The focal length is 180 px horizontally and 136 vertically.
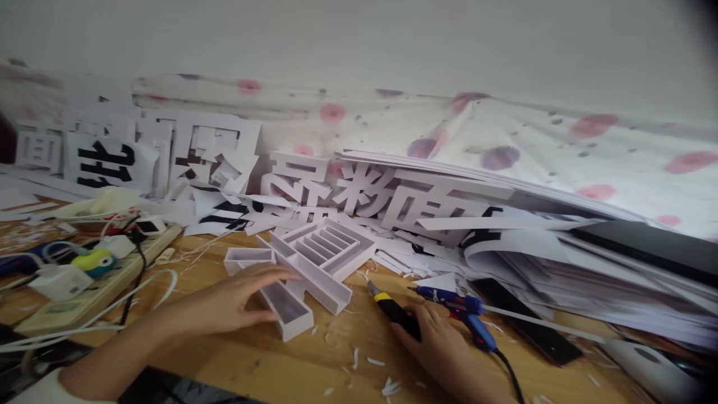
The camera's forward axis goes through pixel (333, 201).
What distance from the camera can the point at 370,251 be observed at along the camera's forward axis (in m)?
0.417

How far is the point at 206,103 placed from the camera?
57.7 centimetres

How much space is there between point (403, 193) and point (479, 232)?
0.708 feet

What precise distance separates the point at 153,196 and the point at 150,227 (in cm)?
34.1

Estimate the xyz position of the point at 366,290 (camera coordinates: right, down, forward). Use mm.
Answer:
(68, 243, 366)

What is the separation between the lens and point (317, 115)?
54.8 cm

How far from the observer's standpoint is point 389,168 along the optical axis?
54.9 centimetres

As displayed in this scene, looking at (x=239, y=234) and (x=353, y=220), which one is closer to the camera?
(x=239, y=234)

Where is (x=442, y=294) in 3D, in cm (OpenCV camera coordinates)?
(19.2, 21.5, 31.3)

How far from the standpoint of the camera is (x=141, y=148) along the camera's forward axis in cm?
61.2

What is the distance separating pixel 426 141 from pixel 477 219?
318 millimetres

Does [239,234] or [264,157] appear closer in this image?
[239,234]

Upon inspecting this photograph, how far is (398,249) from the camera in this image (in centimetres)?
48.3

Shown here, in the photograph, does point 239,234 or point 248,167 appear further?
point 248,167

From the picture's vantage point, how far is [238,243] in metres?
0.468

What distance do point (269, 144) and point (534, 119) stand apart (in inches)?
30.20

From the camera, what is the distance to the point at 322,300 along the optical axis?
33.1cm

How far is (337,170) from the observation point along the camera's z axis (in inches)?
25.29

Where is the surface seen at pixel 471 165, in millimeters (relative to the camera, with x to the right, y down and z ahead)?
(424, -148, 548)

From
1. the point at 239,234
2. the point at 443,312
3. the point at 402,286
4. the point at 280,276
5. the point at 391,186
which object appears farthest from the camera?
the point at 391,186

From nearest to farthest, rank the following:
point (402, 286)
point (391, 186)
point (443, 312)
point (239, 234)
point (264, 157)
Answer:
point (443, 312)
point (402, 286)
point (239, 234)
point (391, 186)
point (264, 157)

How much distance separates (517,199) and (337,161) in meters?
0.629

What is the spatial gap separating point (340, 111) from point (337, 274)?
568 millimetres
